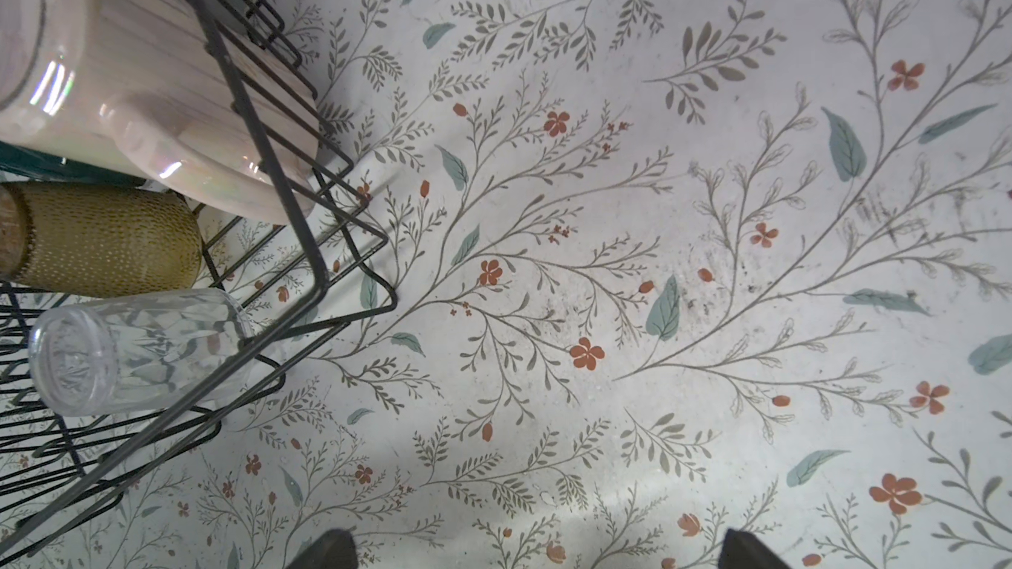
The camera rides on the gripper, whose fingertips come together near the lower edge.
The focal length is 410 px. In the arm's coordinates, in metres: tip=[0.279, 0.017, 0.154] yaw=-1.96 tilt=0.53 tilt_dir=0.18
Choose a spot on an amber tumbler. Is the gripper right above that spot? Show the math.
Amber tumbler: at (103, 241)
Spot straight below the gripper: (617, 415)
Error right in the picture ≈ -0.292 m
Error up in the picture ≈ 0.091 m
Picture right, in the arm's axes = (cos(yaw), sin(yaw)) = (cos(-1.96), sin(-1.96)) = (-0.379, -0.925)
Picture up, in the arm's axes = (-sin(yaw), cos(yaw)) = (0.925, -0.379)
Move = error right × picture right + error up × picture up = -0.292 × (-0.379, -0.925) + 0.091 × (0.925, -0.379) = (0.195, 0.236) m
Goal = tip + move = (0.279, 0.017) + (0.195, 0.236) = (0.474, 0.253) m
Distance to move = √(0.195² + 0.236²) = 0.306 m
Lined up (within 0.02 m)? 0.306 ≥ 0.02, so no
